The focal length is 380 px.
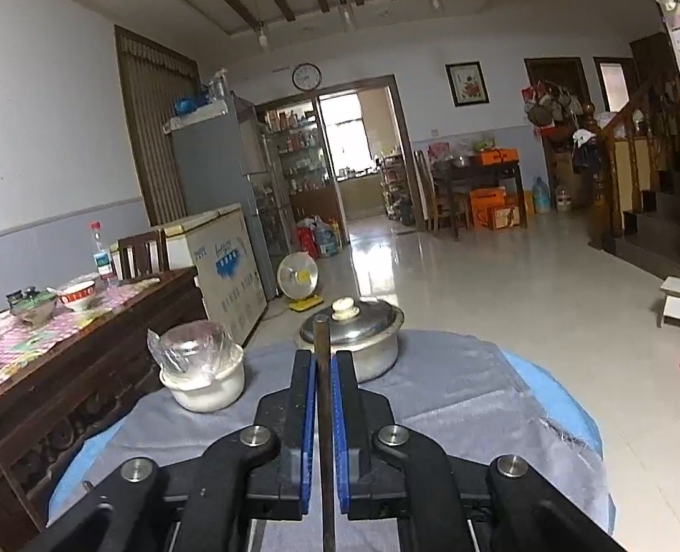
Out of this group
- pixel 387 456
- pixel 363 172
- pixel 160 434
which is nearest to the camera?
pixel 387 456

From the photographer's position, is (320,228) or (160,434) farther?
(320,228)

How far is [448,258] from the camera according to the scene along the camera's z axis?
3461mm

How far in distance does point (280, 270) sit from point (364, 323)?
221.3 centimetres

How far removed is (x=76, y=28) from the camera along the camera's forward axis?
5.612 ft

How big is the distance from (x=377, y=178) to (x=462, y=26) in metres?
2.44

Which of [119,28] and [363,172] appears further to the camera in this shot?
[363,172]

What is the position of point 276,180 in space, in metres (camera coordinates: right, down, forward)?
(-0.681, -1.022, 4.004)

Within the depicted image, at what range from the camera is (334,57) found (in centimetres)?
428.6

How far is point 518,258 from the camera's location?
301.7cm

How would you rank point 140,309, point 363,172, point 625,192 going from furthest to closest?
point 363,172
point 625,192
point 140,309

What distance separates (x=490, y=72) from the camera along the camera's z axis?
4.17 m

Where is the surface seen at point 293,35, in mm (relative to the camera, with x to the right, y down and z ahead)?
(-531, -2889, 3940)

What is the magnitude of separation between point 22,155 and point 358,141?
4162 millimetres

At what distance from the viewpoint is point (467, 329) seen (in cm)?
207.9

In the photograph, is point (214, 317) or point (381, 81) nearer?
point (214, 317)

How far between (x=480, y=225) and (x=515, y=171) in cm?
76.3

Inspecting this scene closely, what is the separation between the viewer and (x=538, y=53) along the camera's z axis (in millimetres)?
3991

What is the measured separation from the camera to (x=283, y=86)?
175.18 inches

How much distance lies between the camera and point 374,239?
482.3cm

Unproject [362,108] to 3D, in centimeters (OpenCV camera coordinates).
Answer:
(31.7, -220.8, 473.5)

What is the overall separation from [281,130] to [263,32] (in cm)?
188.9

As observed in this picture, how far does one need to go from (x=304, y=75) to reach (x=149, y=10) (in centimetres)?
240.8
